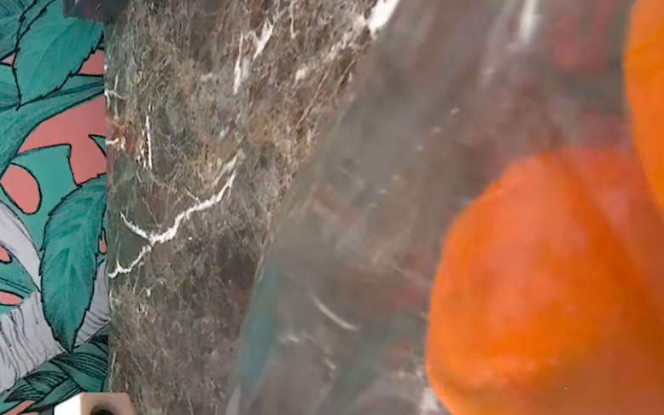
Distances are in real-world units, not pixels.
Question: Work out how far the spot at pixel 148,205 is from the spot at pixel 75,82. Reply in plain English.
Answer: Straight-line distance, the spot at pixel 148,205 to the spot at pixel 75,82: 225 mm.

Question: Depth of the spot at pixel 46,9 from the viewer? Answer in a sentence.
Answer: The range from the camera to the spot at pixel 46,9 is 574 mm.

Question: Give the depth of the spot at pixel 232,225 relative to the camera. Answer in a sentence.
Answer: From the viewpoint of this photo, the spot at pixel 232,225 is 323 mm away.

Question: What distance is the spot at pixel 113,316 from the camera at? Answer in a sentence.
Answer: The estimated depth of the spot at pixel 113,316 from the camera is 521 mm.

